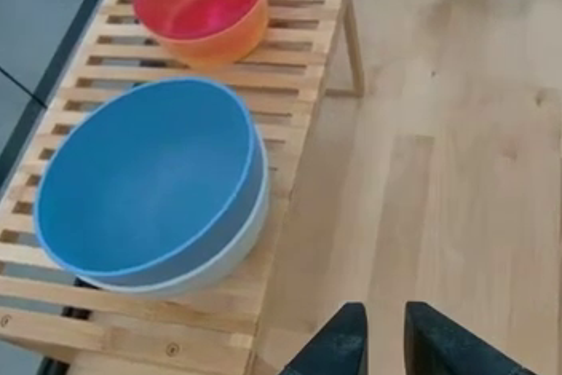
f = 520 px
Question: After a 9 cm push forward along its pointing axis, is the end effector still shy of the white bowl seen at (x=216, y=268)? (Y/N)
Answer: Y

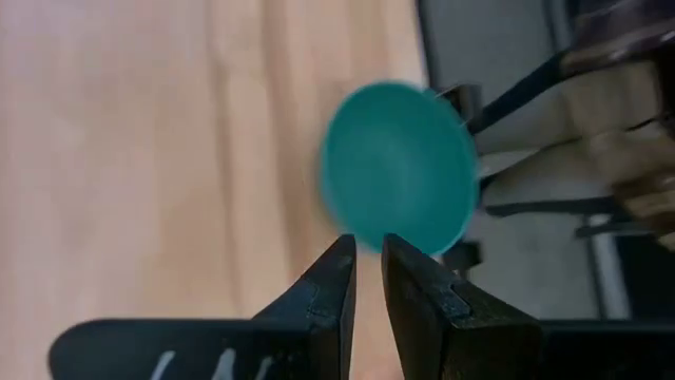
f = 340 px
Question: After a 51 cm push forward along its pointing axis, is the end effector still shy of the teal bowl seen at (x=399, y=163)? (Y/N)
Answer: N

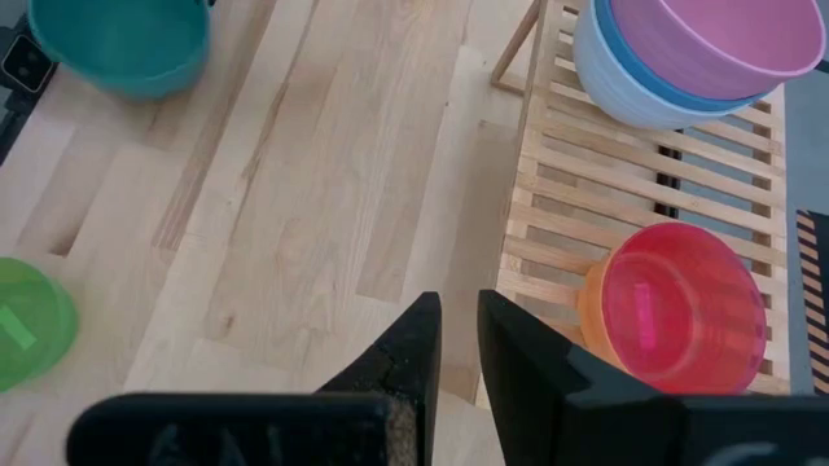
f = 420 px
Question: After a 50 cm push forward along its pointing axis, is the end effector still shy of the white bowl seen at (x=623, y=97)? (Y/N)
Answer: N

